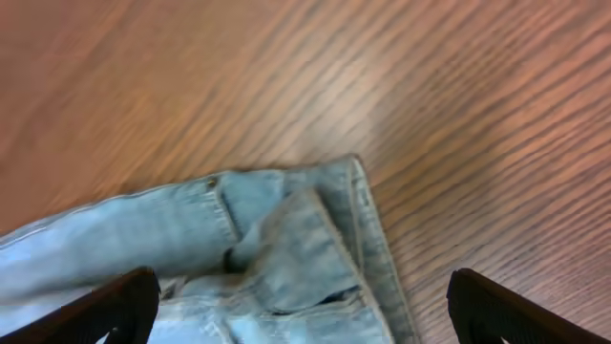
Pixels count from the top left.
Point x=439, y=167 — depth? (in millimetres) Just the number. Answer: 192
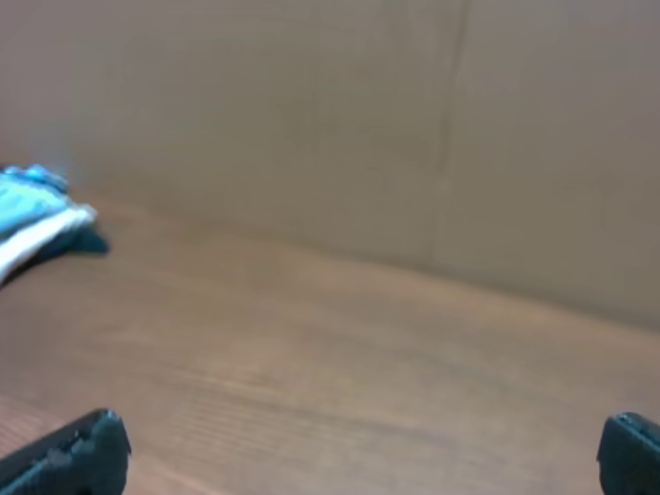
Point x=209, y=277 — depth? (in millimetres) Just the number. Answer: 643
